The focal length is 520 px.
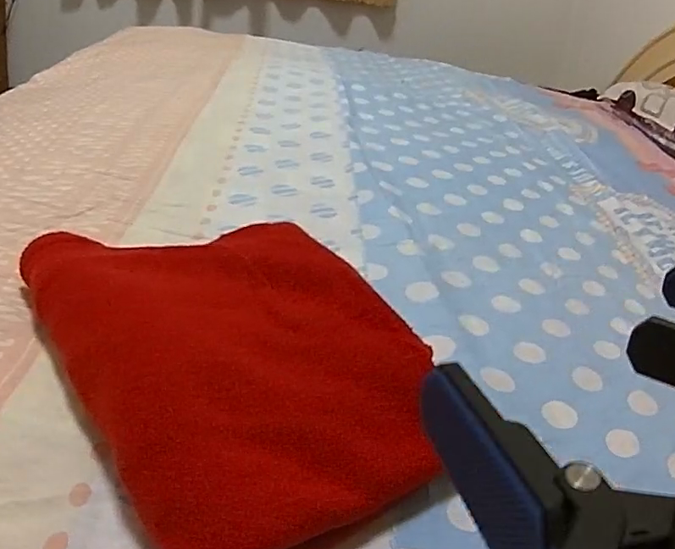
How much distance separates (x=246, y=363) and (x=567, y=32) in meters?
2.613

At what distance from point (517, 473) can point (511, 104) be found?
1235 millimetres

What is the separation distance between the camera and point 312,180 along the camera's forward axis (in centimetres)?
60.2

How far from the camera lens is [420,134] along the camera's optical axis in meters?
0.832

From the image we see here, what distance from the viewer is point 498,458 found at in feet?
0.273

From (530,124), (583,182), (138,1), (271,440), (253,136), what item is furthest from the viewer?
(138,1)

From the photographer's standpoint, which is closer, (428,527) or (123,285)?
(428,527)

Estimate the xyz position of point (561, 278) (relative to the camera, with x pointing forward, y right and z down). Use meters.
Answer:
(0.509, 0.238, 0.009)

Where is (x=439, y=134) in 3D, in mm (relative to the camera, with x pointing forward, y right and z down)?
(858, 183, -232)

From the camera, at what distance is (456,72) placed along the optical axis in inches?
57.12

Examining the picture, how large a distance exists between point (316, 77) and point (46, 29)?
1.808 m

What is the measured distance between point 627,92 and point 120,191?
1533 mm

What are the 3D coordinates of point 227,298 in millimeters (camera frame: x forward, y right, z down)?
(312, -67, 15)

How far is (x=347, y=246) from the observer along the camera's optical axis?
1.628 ft

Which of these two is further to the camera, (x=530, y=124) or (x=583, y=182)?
(x=530, y=124)

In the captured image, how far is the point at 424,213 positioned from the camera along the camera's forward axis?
58.0 centimetres

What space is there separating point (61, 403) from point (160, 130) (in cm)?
48.5

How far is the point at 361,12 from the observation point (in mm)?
2129

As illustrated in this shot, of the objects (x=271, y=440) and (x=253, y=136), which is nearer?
(x=271, y=440)

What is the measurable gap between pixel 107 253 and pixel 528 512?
326mm

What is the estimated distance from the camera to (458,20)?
7.137 ft

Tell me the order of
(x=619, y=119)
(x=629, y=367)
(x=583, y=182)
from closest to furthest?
(x=629, y=367)
(x=583, y=182)
(x=619, y=119)

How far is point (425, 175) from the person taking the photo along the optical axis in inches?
26.95
